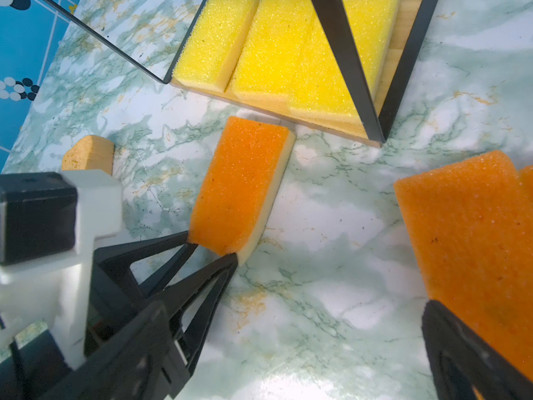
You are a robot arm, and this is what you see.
In the photo, does the orange rectangular foam sponge at pixel <493, 268> appear to the left of the hand?
[A] No [B] Yes
[A]
Along the approach axis, how far is the orange rectangular foam sponge at pixel <493, 268> ahead of the jaws?
[A] 62mm [B] 42mm [C] 91mm
[B]
